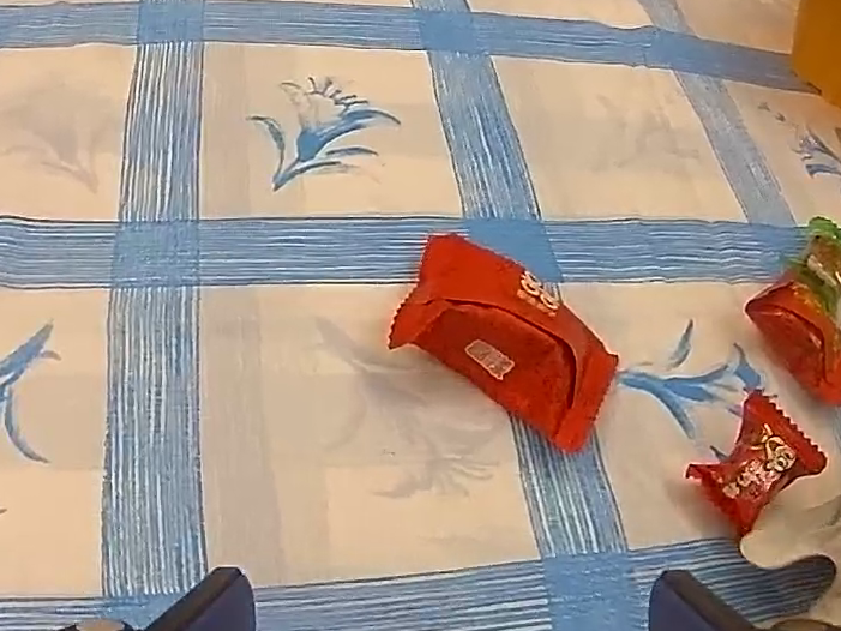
Input: Someone directly behind the camera, looking where it looks, wants to face the small red candy at (756, 463). Should they turn left or right?
Output: Right
Input: Which direction, right or left from the camera's perspective, does the small red candy at (756, 463) travel if someone pushes it directly toward the large red pack at (503, 340)?
Output: Left
Input: Wedging a spacer between the silver pouch at (818, 532) and the large red pack at (503, 340), should it be placed just right or left of the silver pouch at (818, 532) in the image?
Output: Left
